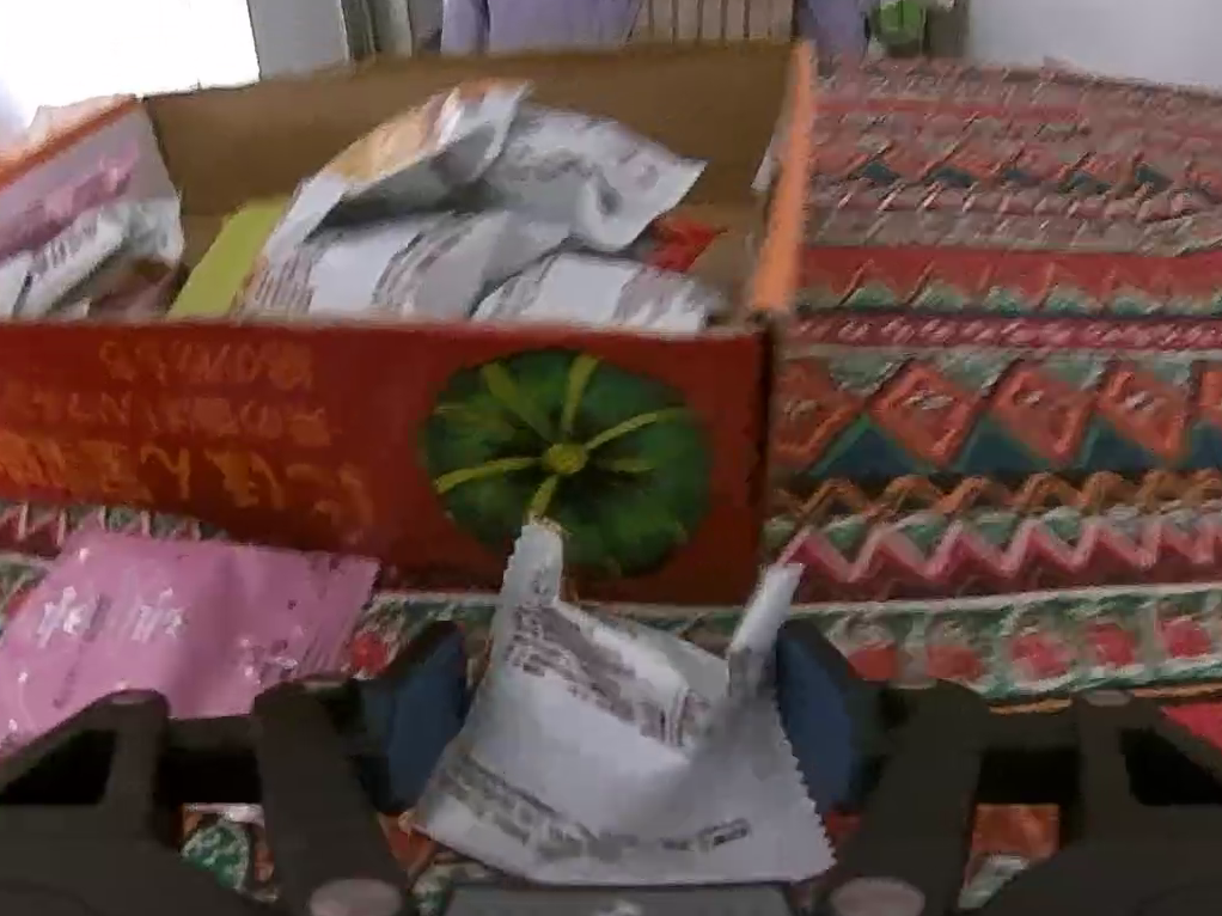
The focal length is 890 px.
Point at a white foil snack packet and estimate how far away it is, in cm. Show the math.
Location: (568, 288)
Endpoints: (501, 284), (724, 301)
Size in the image = √((724 − 501)² + (301 − 284)²) = 224 px
Real size ≈ 5.2 cm
Distance from the camera = focal length × real size / size in the image = 890 × 5.2 / 224 = 20.7 cm
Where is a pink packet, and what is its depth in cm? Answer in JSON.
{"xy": [202, 623], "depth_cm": 16.5}
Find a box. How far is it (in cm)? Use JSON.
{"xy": [395, 439], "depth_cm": 17.2}
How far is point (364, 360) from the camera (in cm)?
16.1
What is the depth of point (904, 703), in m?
0.091
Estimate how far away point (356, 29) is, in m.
3.264
